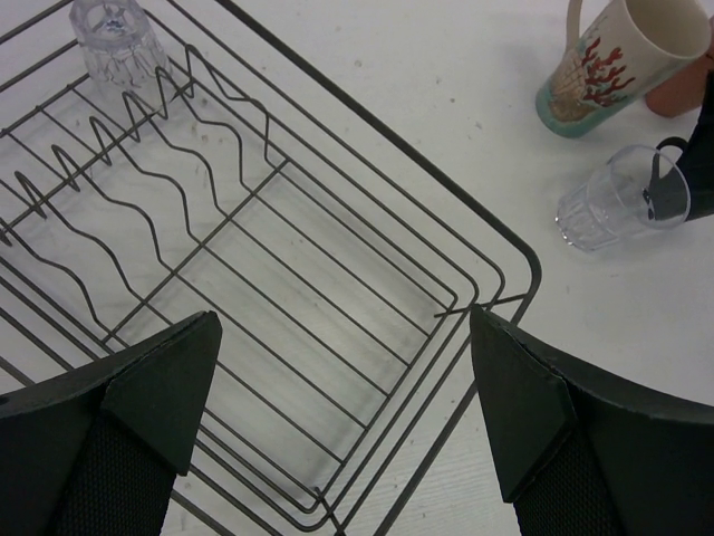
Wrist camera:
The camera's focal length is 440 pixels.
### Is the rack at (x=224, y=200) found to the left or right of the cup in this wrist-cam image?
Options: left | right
left

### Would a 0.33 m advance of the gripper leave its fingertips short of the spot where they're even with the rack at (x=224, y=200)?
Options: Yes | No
No

